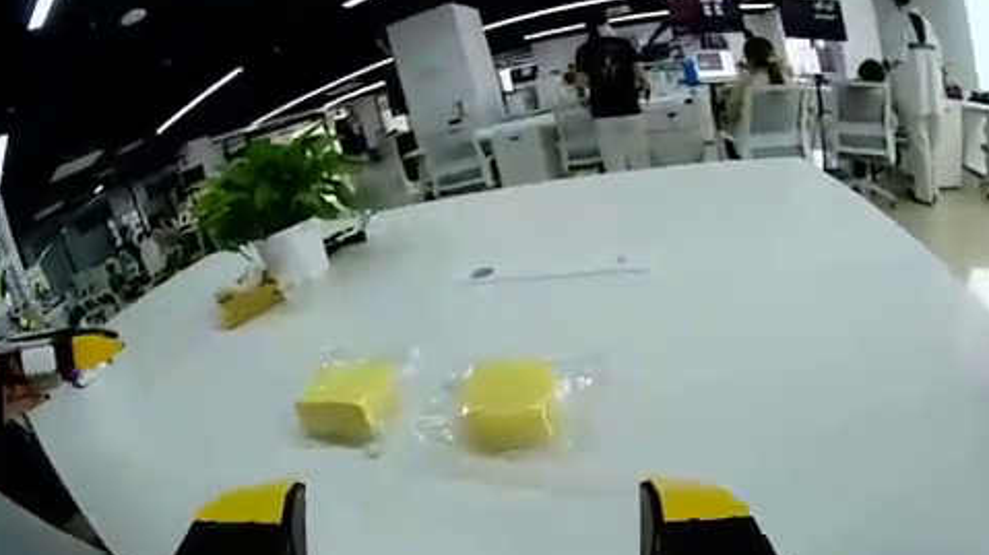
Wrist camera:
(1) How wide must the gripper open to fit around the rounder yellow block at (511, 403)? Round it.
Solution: approx. 8 centimeters
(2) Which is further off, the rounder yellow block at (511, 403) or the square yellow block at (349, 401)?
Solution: the square yellow block
